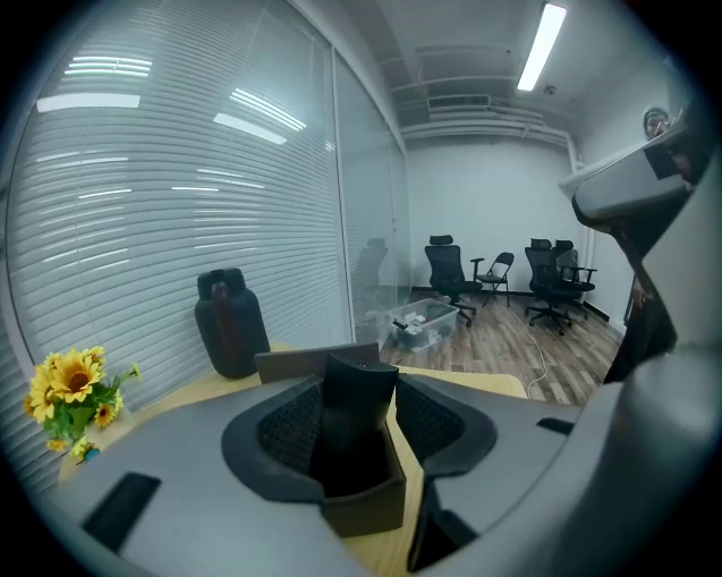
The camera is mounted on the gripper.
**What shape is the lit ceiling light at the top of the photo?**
A long, thin rectangle

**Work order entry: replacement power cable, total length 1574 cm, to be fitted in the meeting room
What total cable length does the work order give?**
1574 cm

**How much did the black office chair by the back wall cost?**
Can't tell from the photo

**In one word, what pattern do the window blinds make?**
Stripes

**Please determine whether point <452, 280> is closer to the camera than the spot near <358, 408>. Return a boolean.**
False

